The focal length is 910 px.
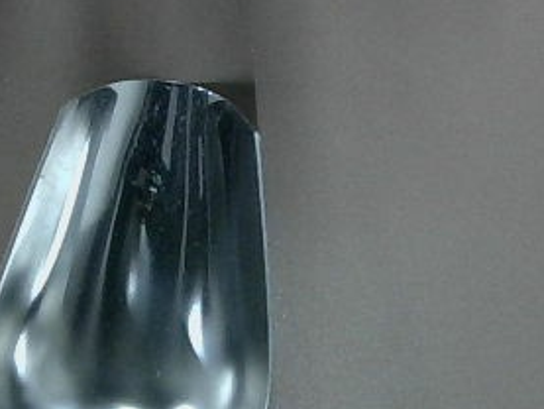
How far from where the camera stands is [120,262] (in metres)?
0.307

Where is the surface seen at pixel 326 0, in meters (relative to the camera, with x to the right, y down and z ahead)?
(0.020, -0.073, 0.323)

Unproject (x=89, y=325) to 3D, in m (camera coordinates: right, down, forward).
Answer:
(-0.061, 0.040, 0.306)

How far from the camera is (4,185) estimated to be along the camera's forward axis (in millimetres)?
331

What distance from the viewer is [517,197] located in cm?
33.4

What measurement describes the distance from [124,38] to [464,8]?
4.85 inches

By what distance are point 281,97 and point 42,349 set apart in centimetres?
12.0

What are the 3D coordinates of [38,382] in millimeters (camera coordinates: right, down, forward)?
(-77, 58, 304)

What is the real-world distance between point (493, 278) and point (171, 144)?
0.418 ft

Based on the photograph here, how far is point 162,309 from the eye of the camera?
1.015 ft

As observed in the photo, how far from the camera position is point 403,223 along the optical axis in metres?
0.335

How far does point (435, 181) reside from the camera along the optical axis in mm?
333

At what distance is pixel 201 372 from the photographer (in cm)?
31.1

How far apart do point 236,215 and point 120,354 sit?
0.061m

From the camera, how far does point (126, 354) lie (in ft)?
1.009

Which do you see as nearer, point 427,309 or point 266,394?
point 266,394

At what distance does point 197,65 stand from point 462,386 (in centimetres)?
15.2

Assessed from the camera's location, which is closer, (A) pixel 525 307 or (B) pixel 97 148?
(B) pixel 97 148

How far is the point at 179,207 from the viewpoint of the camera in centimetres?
31.1

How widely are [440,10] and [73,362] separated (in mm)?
176

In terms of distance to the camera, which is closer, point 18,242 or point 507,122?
point 18,242
